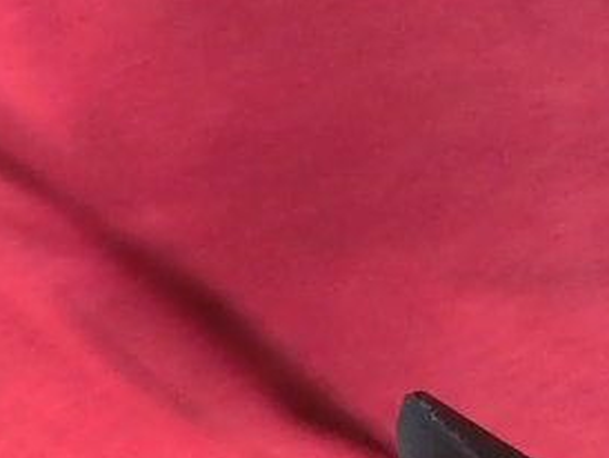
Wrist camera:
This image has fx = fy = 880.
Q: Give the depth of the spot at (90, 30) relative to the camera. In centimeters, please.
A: 16.6 cm
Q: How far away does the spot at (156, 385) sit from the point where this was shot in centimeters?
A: 20.0 cm
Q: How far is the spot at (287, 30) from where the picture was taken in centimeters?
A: 16.3 cm
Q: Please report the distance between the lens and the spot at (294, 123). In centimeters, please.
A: 17.0 cm
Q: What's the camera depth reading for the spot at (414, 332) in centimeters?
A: 18.7 cm
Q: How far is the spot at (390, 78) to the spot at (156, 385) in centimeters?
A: 8.8 cm
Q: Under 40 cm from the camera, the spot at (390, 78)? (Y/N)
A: Y
